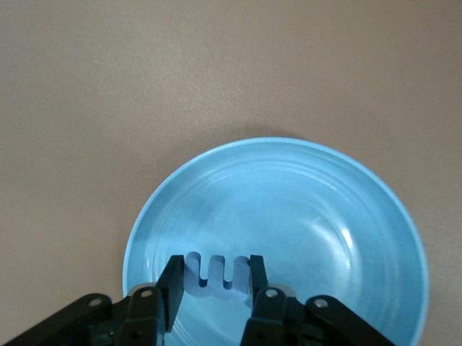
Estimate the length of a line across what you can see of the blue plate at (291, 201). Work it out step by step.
Physical span ~ 18.2 cm
Edge pixels: (145, 204), (424, 256)
Span in the image = sqrt((424 - 145)**2 + (256 - 204)**2) = 284 px
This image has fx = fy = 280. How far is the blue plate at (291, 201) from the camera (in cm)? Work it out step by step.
Depth = focal length * physical span / span in the image = 280 * 18.2 / 284 = 17.9 cm
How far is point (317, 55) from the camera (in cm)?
19.5
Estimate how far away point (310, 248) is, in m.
0.20
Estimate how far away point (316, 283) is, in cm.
20.0
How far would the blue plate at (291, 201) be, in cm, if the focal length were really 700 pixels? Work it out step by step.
Depth = focal length * physical span / span in the image = 700 * 18.2 / 284 = 44.9 cm
